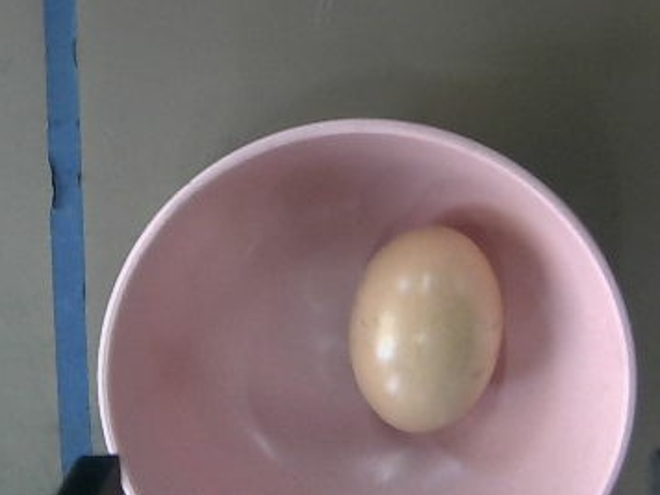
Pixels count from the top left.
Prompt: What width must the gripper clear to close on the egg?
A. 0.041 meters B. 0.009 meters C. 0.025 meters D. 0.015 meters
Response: A. 0.041 meters

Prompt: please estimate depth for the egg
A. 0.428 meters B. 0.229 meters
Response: B. 0.229 meters

